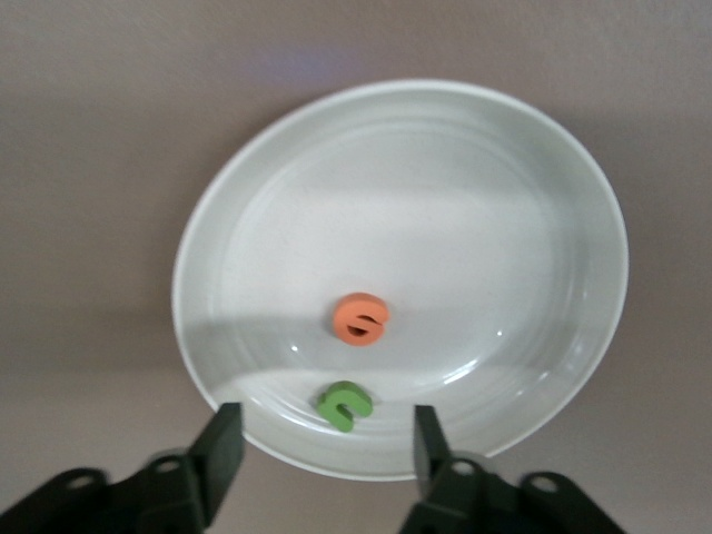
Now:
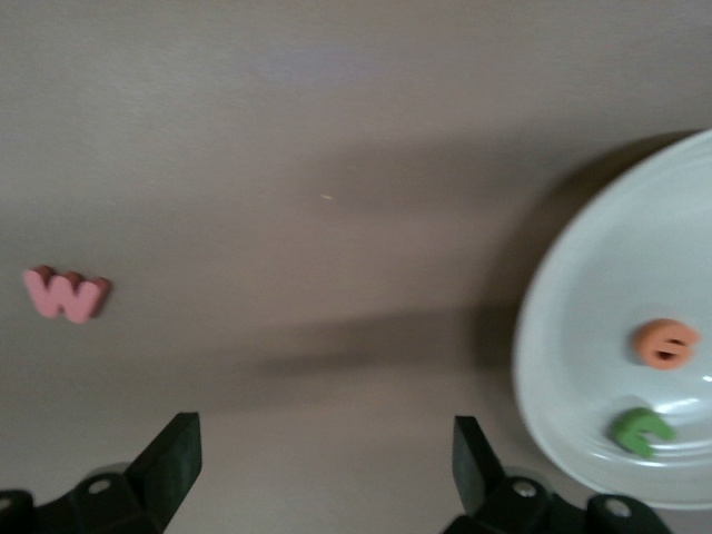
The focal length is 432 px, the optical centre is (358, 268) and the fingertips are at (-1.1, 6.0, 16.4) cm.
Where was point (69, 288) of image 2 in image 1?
out of view
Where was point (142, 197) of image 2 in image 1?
out of view
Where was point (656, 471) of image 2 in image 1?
[354, 443]
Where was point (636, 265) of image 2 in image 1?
[328, 232]
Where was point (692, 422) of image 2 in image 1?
[392, 398]
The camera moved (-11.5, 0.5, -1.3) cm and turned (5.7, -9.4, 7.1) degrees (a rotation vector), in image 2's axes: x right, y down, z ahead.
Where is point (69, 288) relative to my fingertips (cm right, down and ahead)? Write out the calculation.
Same point in image 1: out of view, so can't triangulate
Depth: about 20.9 cm
Right of the camera: about -14.2 cm
Down from the camera: about 1.0 cm
From the fingertips = (right, down, depth) - fingertips = (-14.2, 1.0, 20.9) - (-1.1, 6.0, 16.4) = (-13.1, -5.0, 4.5) cm
Would closing now pinch that exact spot? no
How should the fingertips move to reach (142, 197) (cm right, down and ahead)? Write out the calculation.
Same point in image 1: out of view, so can't triangulate
Depth: about 20.2 cm
Right of the camera = (x - centre x) * depth / focal length = (142 - 358) * 20.2 / 432 = -10.1 cm
Down from the camera = (y - centre y) * depth / focal length = (197 - 268) * 20.2 / 432 = -3.3 cm
From the fingertips = (right, down, depth) - fingertips = (-10.1, -3.3, 20.2) - (-1.1, 6.0, 16.4) = (-9.0, -9.3, 3.8) cm
Would closing now pinch that exact spot? no
